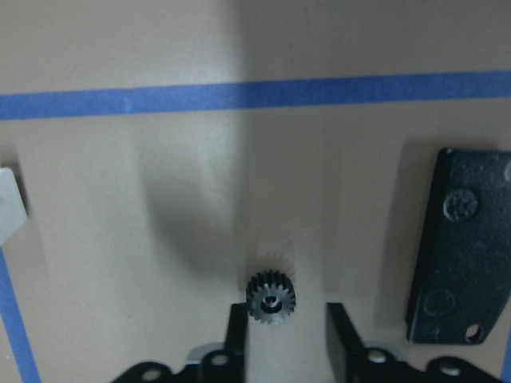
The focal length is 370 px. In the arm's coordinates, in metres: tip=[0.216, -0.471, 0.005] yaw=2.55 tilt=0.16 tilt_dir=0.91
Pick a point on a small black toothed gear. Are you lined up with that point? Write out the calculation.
Small black toothed gear: at (270, 291)
Going straight down, the gripper lands at: (286, 325)
Error right in the image ≈ -0.006 m
Error up in the image ≈ 0.016 m
Image right, in the arm's axes = (cos(yaw), sin(yaw)) = (cos(2.55), sin(2.55)) = (-0.830, 0.558)
Image up, in the arm's axes = (-sin(yaw), cos(yaw)) = (-0.558, -0.830)
Move = error right × image right + error up × image up = -0.006 × (-0.830, 0.558) + 0.016 × (-0.558, -0.830) = (-0.004, -0.017) m
New position = tip + move = (0.216, -0.471) + (-0.004, -0.017) = (0.212, -0.488) m
Length of the move = √((-0.004)² + (-0.017)²) = 0.017 m
Lined up (within 0.02 m)? 0.017 < 0.02, so yes
